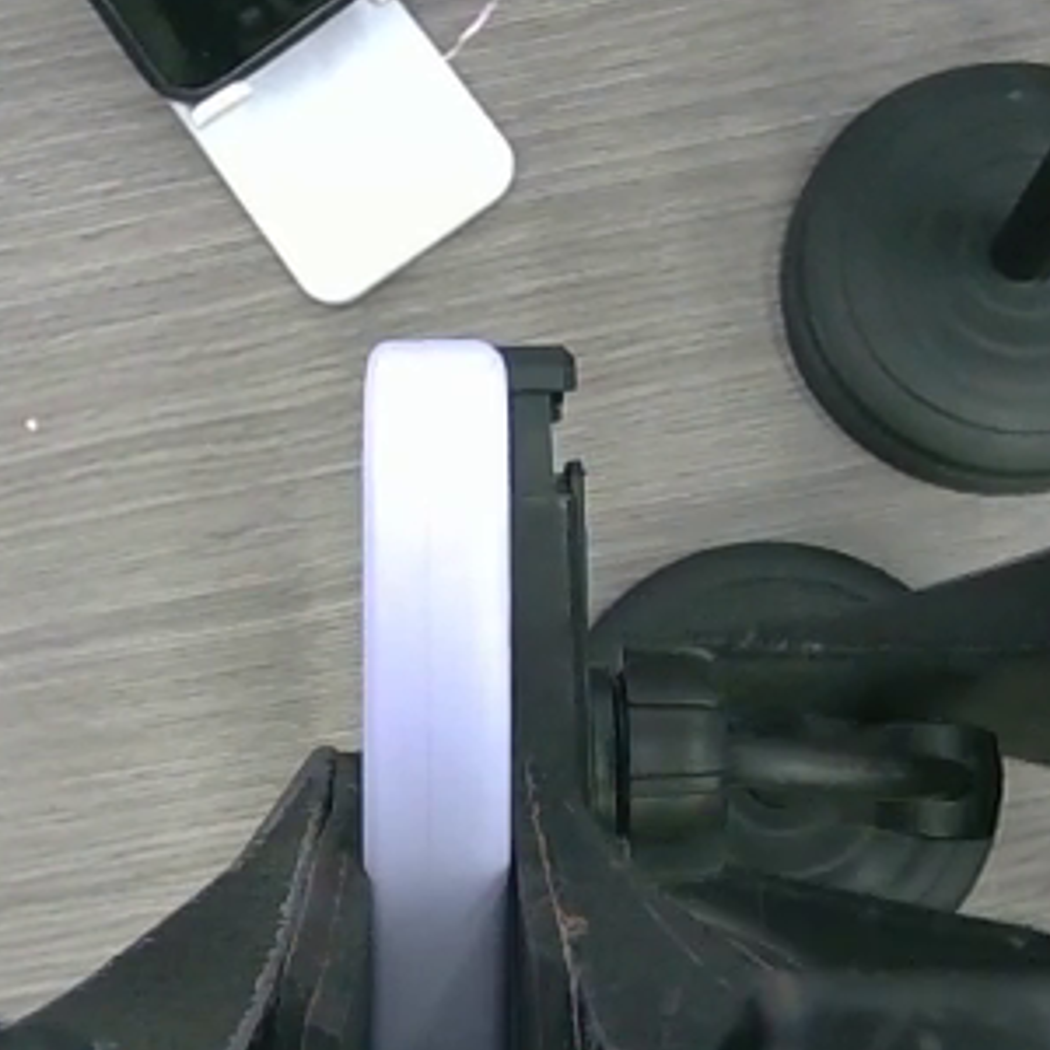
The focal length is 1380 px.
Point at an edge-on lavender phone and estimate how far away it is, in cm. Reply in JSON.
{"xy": [435, 586], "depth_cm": 11.8}
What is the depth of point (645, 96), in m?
0.367
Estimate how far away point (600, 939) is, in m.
0.092
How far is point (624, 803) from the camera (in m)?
0.172
